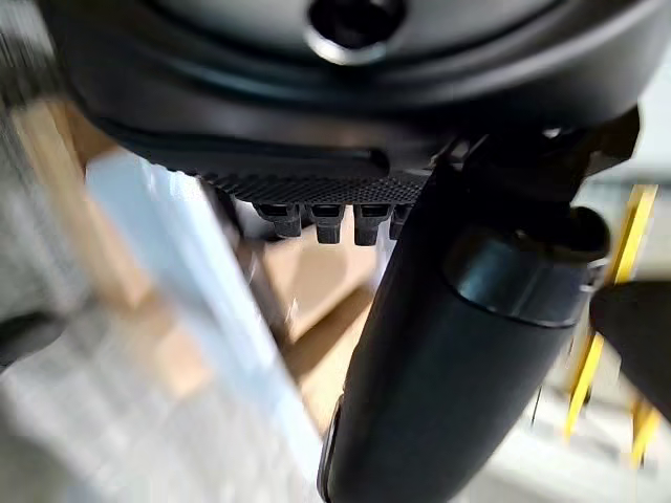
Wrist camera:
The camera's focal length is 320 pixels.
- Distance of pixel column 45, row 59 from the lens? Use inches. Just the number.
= 17.6
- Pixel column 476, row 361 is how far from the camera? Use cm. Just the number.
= 6.2
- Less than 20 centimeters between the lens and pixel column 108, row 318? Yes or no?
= no
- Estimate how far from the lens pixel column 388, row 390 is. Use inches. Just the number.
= 2.8
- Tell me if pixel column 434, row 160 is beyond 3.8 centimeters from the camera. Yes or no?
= yes
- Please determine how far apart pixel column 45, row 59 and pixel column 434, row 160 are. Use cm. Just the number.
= 65.6
